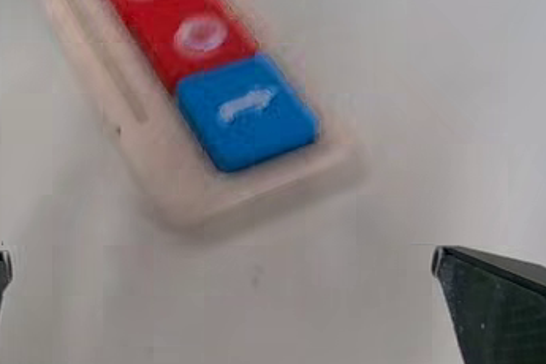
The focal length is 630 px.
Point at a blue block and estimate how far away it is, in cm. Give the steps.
Position in the image: (244, 113)
Endpoints: (194, 131), (293, 92)
Span in pixels = sqrt((293 - 194)**2 + (131 - 92)**2) = 106 px
Real span ~ 3.0 cm
Distance = focal length * real span / span in pixels = 630 * 3.0 / 106 = 17.8 cm
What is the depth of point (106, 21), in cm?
19.5
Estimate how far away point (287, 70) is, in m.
0.18
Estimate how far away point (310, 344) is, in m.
0.15
